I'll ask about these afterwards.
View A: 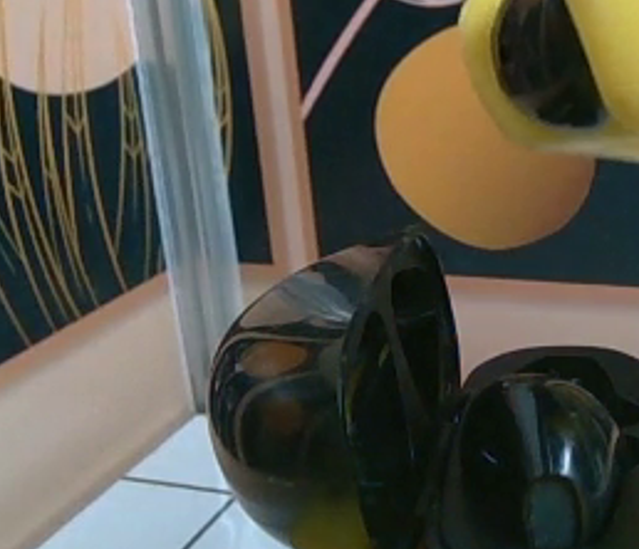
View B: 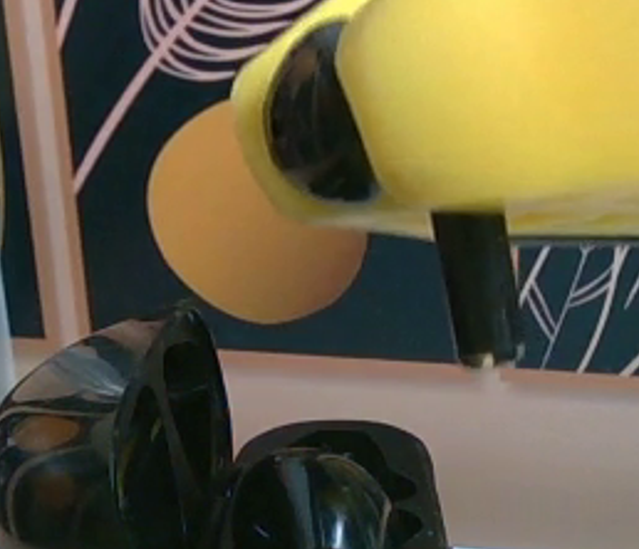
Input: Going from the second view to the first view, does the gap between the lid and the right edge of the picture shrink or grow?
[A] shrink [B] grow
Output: A
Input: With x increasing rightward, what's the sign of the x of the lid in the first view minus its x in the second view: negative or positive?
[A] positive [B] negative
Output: A
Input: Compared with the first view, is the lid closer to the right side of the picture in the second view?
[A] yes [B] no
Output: B
